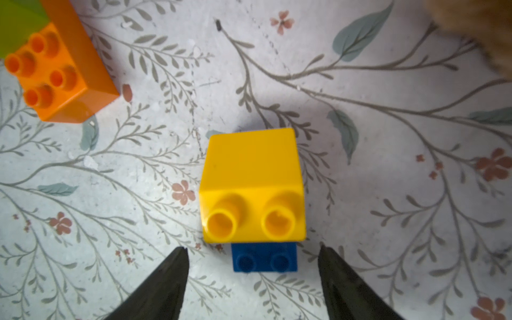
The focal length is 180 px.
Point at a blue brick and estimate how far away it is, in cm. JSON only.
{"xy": [258, 257], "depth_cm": 8.2}
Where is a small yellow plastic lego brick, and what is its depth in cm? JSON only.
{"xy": [251, 189], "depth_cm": 6.5}
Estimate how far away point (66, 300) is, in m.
0.125
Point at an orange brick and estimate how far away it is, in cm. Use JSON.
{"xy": [57, 67], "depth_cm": 8.6}
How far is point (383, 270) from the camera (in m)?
0.100
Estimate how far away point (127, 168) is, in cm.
10.9
